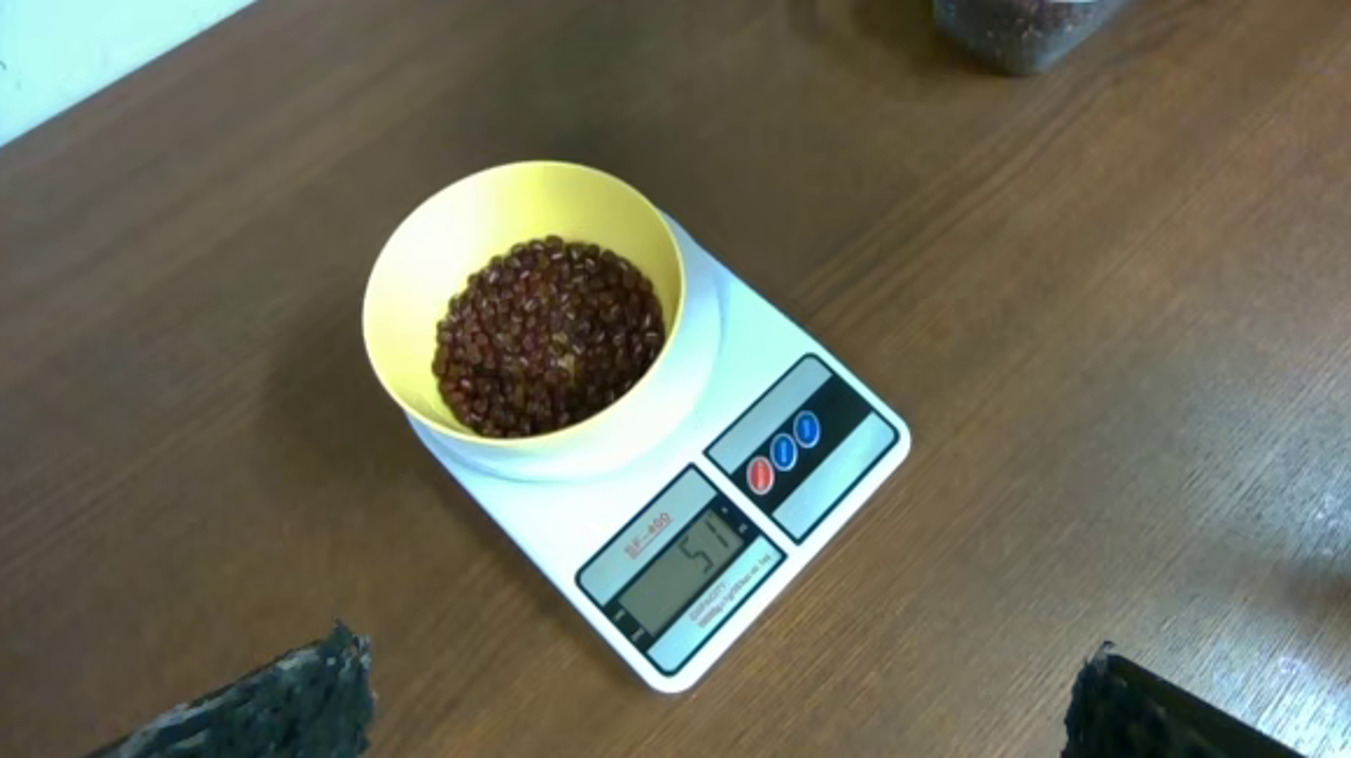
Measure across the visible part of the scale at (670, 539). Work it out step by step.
Physical size ~ 15.2 cm
Opposite edges: (538, 566), (787, 317)
Apparent size = sqrt((787 - 538)**2 + (566 - 317)**2) = 352 px
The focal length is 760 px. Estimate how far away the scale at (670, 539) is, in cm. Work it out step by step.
Distance = focal length * physical size / apparent size = 760 * 15.2 / 352 = 32.8 cm
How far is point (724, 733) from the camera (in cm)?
29.8
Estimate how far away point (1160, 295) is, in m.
0.373
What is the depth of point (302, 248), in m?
0.393
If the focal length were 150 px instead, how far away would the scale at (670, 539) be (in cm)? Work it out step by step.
Distance = focal length * physical size / apparent size = 150 * 15.2 / 352 = 6.5 cm
